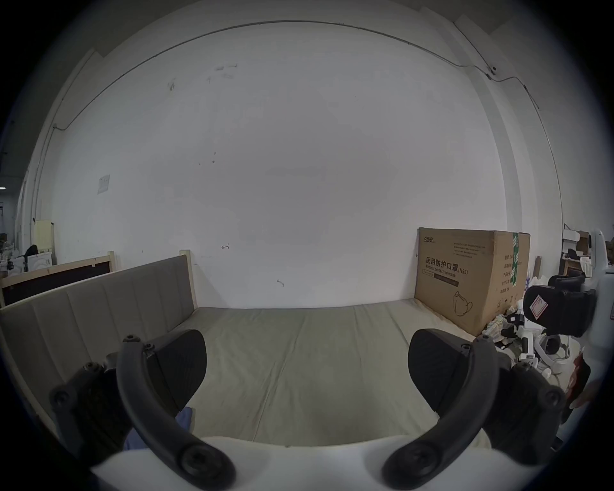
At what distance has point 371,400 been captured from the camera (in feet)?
1.22

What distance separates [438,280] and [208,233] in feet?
4.62

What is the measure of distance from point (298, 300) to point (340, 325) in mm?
322

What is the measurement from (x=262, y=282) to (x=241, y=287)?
5.40 inches

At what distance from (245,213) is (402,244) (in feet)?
3.27

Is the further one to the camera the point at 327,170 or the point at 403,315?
the point at 327,170

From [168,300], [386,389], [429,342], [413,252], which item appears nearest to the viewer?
[429,342]

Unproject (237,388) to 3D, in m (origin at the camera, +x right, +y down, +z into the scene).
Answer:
(-0.217, 0.440, 0.421)

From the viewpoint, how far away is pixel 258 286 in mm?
1053

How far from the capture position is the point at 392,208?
1056 mm

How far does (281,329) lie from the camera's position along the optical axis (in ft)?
2.66

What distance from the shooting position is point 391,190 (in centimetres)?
104.3

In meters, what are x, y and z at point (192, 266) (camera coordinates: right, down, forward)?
(-0.736, 0.130, 1.015)

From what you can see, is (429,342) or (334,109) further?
(334,109)

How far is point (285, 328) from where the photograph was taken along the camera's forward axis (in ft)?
2.72

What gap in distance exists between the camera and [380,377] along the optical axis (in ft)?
1.52

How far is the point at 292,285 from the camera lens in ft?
3.49

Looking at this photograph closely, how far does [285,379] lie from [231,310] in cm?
66.1

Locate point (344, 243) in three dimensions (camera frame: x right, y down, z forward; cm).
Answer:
(21.8, -1.6, 105.9)

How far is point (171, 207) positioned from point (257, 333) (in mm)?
961

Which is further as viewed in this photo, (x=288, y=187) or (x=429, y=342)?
(x=288, y=187)

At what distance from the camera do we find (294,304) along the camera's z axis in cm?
107.3

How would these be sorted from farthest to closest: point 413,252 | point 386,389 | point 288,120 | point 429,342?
point 413,252 → point 288,120 → point 386,389 → point 429,342
